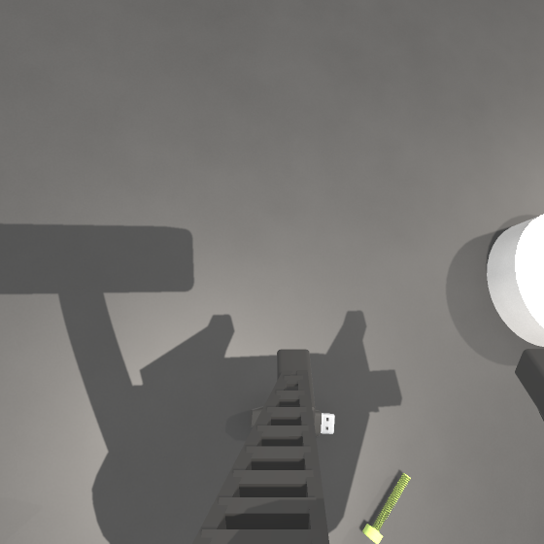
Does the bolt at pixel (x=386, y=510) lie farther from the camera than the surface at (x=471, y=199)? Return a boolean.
false
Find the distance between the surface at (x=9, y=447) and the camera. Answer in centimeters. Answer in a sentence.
The surface at (x=9, y=447) has a depth from the camera of 15.9 cm.
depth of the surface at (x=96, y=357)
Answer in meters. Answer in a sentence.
The range from the camera to the surface at (x=96, y=357) is 0.172 m.
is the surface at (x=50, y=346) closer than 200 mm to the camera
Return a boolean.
true
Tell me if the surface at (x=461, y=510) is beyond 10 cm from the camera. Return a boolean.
true
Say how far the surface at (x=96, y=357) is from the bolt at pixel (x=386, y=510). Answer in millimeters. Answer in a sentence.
A straight line from the surface at (x=96, y=357) to the bolt at pixel (x=386, y=510) would be 136 mm long.
